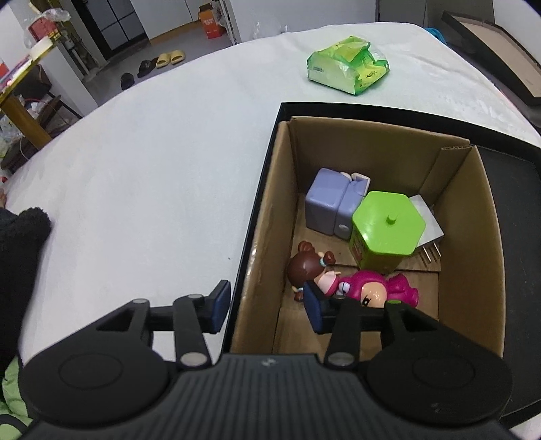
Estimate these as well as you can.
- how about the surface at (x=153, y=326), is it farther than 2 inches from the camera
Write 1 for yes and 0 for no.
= 1
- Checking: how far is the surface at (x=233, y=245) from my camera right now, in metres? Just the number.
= 0.236
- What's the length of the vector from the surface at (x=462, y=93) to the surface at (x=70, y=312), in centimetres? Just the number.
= 67.7
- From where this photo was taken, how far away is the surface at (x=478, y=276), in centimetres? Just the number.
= 11.7
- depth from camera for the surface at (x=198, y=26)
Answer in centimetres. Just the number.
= 166.9
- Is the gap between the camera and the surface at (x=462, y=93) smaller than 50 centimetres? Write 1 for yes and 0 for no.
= 1
